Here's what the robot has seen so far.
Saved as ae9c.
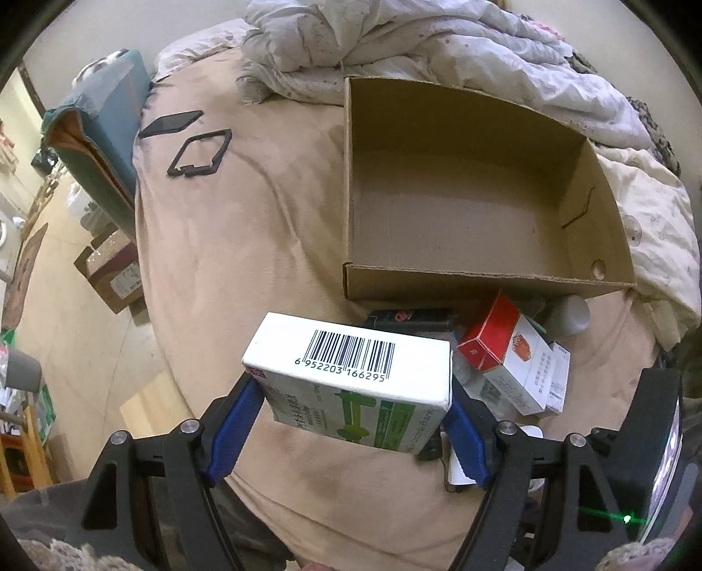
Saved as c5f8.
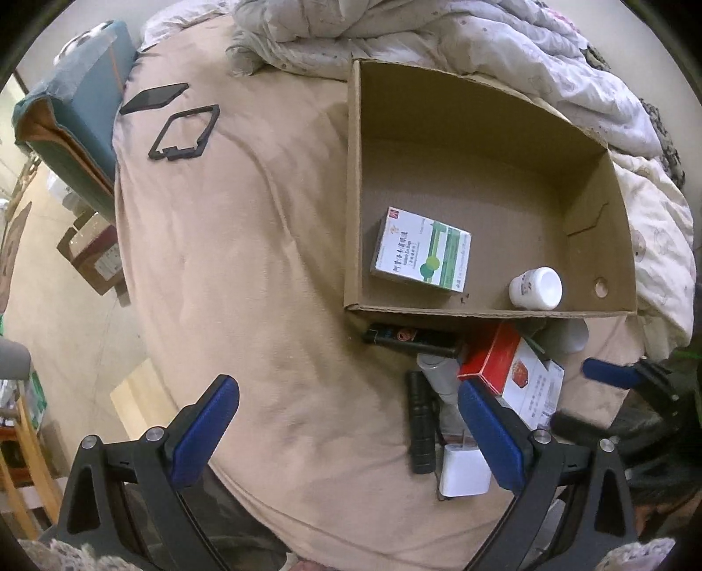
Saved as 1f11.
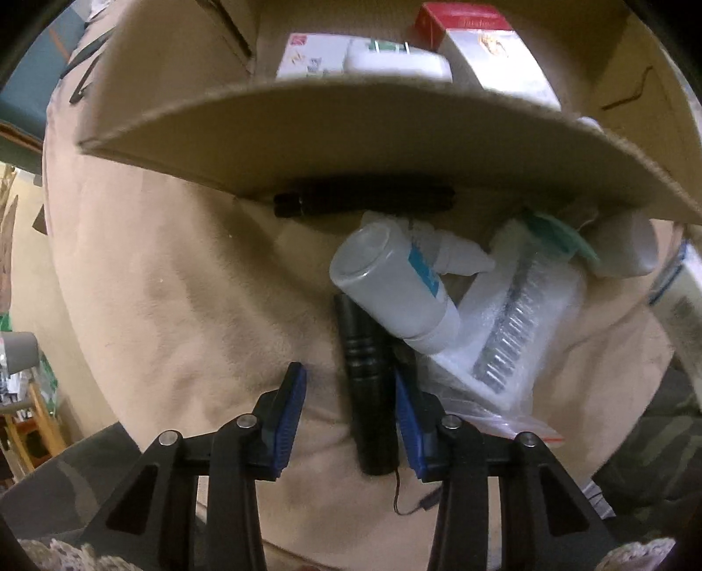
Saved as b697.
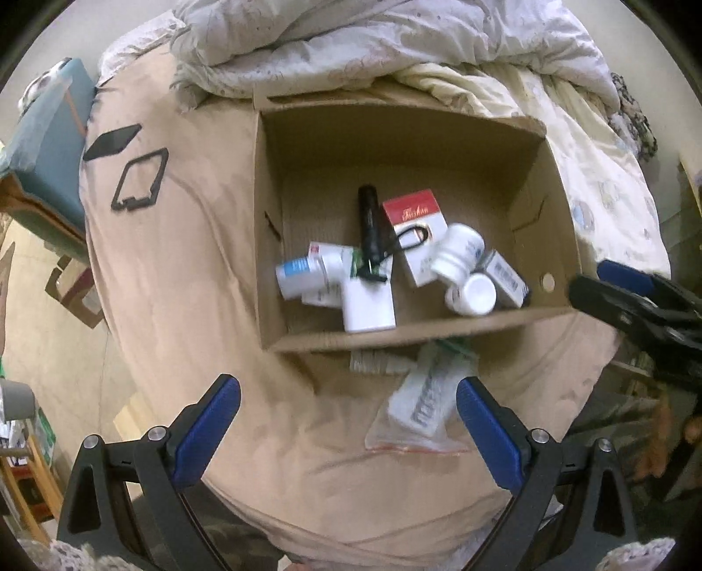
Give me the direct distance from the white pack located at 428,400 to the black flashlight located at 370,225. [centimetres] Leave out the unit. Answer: 17.5
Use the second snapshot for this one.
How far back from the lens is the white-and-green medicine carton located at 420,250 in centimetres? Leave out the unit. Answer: 21.1
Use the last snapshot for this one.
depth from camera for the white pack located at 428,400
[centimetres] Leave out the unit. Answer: 23.8
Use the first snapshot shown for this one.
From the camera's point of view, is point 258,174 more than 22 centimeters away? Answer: Yes.
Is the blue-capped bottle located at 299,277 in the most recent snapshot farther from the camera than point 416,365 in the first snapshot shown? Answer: Yes.
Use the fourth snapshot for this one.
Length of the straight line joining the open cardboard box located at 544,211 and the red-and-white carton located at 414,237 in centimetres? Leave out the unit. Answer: 15.2
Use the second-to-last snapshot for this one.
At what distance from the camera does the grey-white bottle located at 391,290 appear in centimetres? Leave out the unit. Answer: 8.8
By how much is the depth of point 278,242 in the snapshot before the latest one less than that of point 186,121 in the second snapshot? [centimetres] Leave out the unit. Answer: 16.1
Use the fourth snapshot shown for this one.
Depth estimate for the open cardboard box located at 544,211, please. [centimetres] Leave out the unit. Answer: 22.3
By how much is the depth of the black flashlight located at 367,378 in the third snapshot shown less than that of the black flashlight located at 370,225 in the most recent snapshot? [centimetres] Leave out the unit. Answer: 14.2
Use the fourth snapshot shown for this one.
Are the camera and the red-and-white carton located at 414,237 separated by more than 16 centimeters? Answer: Yes.
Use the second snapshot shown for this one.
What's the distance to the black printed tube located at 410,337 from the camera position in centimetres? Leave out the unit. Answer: 20.5
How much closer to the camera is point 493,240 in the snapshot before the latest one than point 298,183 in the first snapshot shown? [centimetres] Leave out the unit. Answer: 18.6
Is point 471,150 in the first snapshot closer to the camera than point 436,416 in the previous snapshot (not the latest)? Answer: No.
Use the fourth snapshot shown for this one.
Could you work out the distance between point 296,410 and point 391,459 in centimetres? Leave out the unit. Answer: 10.5
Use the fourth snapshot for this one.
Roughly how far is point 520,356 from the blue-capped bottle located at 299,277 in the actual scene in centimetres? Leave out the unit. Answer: 24.5
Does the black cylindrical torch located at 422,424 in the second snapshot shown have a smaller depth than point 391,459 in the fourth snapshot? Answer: Yes.
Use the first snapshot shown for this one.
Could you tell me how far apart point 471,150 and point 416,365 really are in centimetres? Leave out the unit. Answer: 29.3
